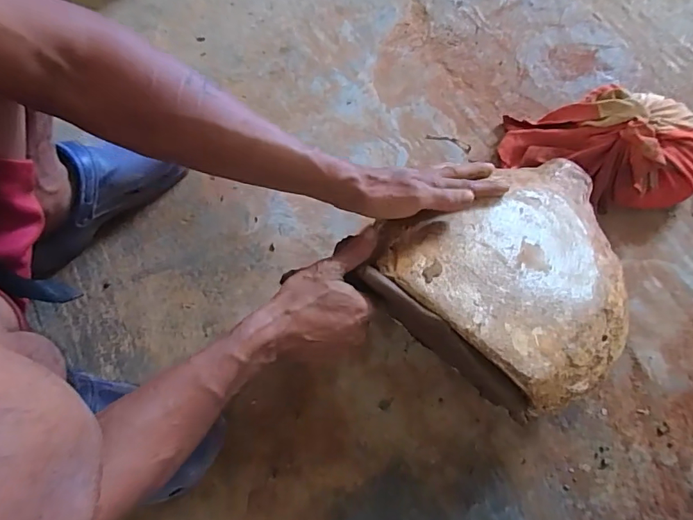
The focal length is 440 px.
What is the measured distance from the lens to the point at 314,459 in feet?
1.621

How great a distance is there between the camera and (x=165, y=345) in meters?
0.543

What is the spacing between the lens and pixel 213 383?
15.14 inches

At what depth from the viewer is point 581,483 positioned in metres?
0.483

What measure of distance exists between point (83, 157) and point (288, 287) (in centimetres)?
30.4

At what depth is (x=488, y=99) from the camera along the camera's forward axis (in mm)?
636

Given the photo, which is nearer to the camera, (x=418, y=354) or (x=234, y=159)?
(x=234, y=159)

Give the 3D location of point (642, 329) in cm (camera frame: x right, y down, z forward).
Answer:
(35.8, 8.3, 52.8)

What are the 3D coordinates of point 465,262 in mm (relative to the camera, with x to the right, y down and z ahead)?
(118, 2, 437)

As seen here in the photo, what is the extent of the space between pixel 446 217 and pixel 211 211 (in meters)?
0.316

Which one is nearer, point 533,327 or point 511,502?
point 533,327

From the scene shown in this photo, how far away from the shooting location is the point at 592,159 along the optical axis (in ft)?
1.770

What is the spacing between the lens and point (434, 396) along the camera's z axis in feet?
1.690

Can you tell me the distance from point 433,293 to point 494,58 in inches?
17.19

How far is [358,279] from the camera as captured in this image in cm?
44.7

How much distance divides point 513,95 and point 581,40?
0.150 m

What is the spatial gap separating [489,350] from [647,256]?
1.004 ft

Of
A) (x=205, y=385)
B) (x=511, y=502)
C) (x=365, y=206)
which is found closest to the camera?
(x=205, y=385)

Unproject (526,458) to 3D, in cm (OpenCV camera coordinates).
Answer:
(19.9, 21.9, 49.3)

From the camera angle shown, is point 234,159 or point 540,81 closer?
point 234,159

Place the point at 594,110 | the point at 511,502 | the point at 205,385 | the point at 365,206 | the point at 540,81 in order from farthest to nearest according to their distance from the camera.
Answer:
the point at 540,81
the point at 594,110
the point at 511,502
the point at 365,206
the point at 205,385

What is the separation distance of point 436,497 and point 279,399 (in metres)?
0.200

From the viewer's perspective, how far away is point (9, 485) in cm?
13.5
